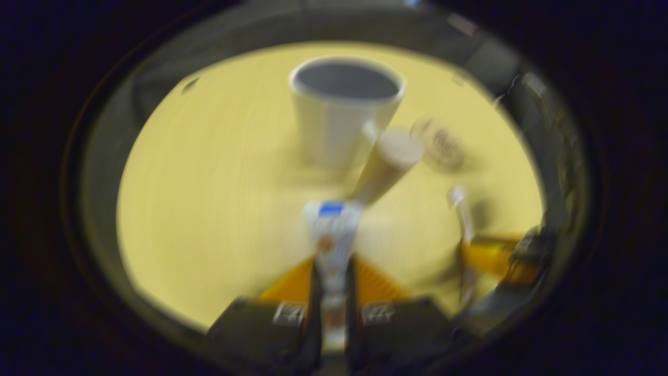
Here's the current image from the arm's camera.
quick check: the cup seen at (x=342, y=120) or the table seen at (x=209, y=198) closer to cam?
The cup is in front.
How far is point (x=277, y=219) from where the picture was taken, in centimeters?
That's 16.4 centimetres.
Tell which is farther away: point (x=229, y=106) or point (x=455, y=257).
Point (x=229, y=106).
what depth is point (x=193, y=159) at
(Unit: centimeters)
17.7 centimetres from the camera.
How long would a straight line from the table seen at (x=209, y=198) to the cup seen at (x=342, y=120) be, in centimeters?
The distance is about 18.3 centimetres.
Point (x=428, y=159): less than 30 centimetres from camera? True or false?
True.
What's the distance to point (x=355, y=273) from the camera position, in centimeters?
The camera is 11.3 centimetres from point (x=355, y=273).
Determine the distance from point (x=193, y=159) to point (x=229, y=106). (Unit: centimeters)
About 11.6 centimetres, straight-line.
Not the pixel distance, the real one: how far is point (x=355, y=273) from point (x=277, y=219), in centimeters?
They're about 9.8 centimetres apart.
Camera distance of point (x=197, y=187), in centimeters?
Depth: 16.7 centimetres.
